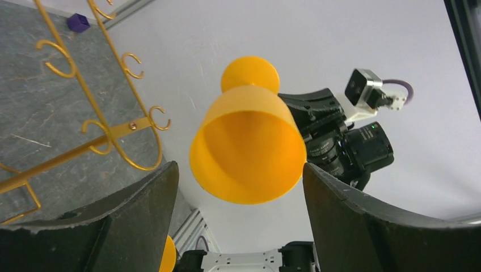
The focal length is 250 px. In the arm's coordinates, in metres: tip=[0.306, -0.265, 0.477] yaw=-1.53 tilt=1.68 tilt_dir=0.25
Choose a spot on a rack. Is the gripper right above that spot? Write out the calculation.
Rack: pixel (114, 132)
Where the gripper would land: left of the image
Offset right in the image ≈ -0.028 m, after correcting for the viewing angle (in raw pixels, the point is right of the landing spot)
Offset up in the image ≈ 0.087 m
Image right, in the arm's axes = (cos(yaw), sin(yaw)) = (cos(-1.53), sin(-1.53)) = (0.041, -0.999)
Image up, in the arm's axes = (-sin(yaw), cos(yaw)) = (0.999, 0.041)
Move = offset right × image right + offset up × image up = -0.028 × (0.041, -0.999) + 0.087 × (0.999, 0.041) = (0.086, 0.032) m
New position = tip + move = (0.306, -0.265) + (0.086, 0.032) = (0.392, -0.233) m
Length of the move = √(0.086² + 0.032²) = 0.092 m
Lined up (within 0.02 m)? 0.092 ≥ 0.02, so no
